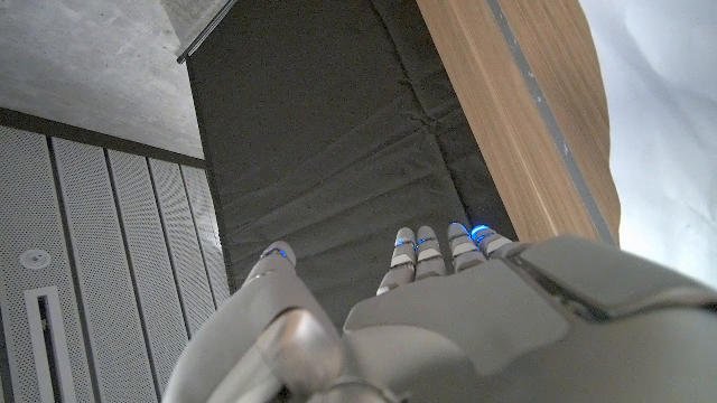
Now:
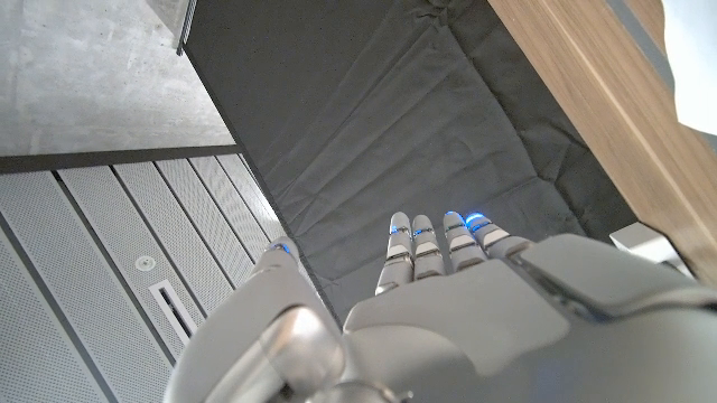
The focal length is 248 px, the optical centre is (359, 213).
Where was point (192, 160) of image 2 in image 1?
[151, 161]
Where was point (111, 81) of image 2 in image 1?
[92, 58]
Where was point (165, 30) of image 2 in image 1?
[173, 37]
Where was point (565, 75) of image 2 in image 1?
[526, 216]
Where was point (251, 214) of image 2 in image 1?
[196, 236]
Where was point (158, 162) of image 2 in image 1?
[110, 152]
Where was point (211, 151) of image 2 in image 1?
[176, 159]
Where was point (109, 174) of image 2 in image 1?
[42, 145]
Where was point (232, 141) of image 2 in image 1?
[202, 157]
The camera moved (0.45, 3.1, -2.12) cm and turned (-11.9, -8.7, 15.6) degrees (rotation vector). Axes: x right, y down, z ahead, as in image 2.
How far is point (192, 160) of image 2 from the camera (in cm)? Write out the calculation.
Match in image 1: (151, 161)
Lens distortion: small
Corrected for the turn = (151, 161) rotated by (11.9, 8.7, -15.6) degrees = (189, 164)
Parallax in y = 164 - 160 = 4 px, too small to triangulate
Depth ≈ 164.4 cm
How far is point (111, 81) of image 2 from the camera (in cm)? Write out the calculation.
Match in image 1: (92, 58)
Lens distortion: small, but non-square pixels can throw off triangulation
Depth ≈ 106.1 cm
